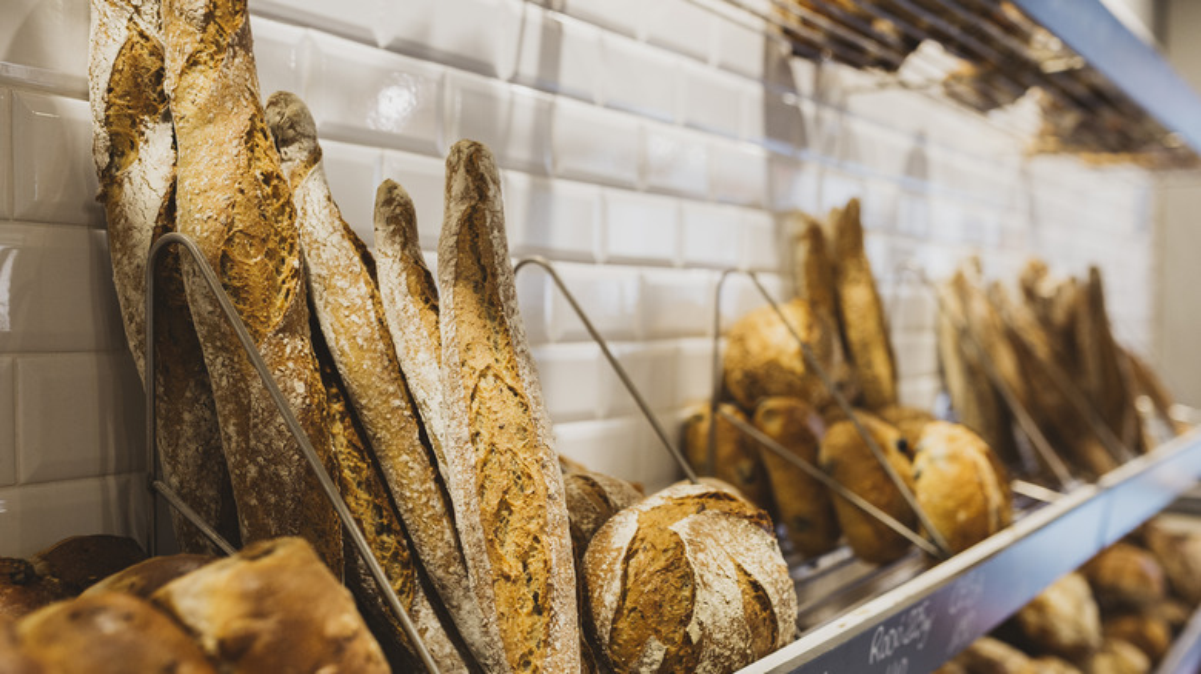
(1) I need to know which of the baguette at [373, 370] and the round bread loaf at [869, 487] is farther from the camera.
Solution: the round bread loaf
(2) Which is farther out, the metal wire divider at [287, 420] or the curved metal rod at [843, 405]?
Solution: the curved metal rod
